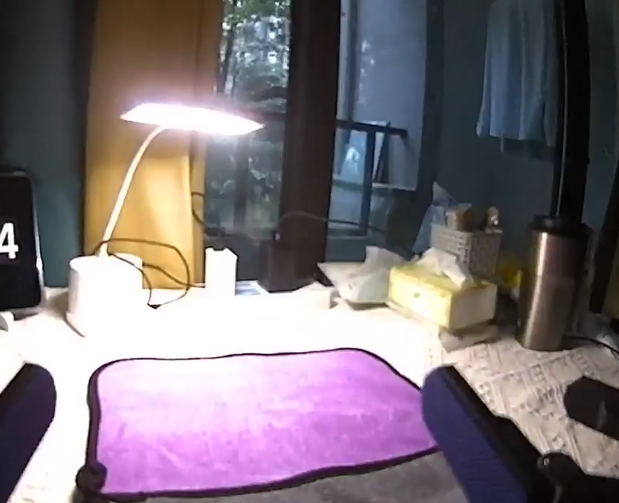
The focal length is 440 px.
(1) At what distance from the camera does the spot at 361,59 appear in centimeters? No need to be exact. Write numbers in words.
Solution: Two hundred eighty-five centimetres
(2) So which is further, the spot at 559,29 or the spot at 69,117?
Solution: The spot at 559,29
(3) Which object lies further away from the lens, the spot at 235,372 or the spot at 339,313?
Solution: The spot at 339,313
